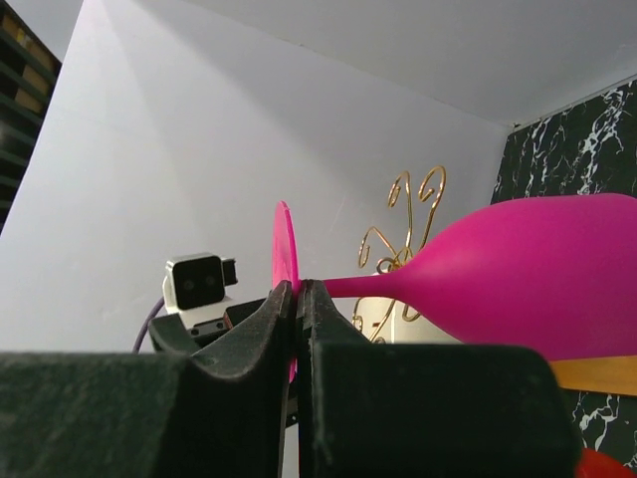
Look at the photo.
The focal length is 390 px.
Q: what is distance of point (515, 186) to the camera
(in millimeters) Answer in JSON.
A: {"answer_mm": 808}
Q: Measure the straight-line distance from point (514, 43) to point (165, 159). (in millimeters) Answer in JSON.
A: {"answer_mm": 677}
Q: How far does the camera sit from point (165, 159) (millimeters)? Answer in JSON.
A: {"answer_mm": 792}
